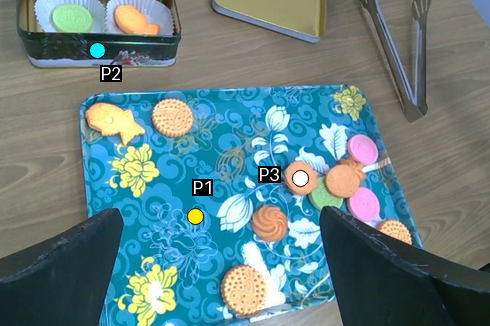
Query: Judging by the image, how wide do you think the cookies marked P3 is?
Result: 0.041 m
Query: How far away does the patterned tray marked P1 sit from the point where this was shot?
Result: 0.377 m
